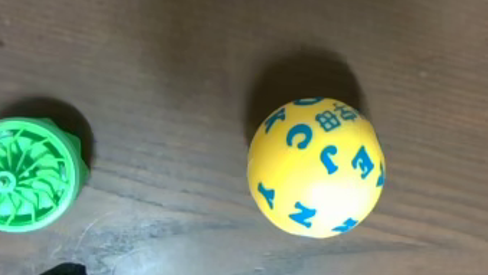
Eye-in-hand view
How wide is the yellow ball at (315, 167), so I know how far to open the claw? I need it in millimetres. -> about 61 mm
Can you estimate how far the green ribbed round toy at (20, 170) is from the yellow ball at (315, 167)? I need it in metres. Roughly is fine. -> about 0.13 m
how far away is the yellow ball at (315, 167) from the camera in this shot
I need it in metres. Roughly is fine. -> about 0.20 m
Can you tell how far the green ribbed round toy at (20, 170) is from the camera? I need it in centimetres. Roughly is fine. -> about 20 cm
